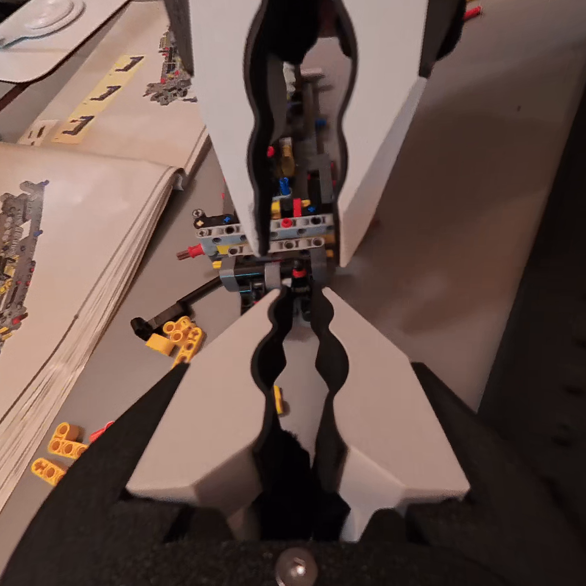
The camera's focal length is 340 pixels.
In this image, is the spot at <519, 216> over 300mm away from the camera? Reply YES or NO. NO
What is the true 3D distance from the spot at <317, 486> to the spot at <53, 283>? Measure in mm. Looks like 213mm.
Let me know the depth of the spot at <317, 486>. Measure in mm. It's 142mm away.
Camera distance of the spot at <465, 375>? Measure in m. Looks like 0.157m.
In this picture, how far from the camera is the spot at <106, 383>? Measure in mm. It's roughly 193mm from the lens.
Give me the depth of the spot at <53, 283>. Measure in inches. Somewhere near 9.2in.
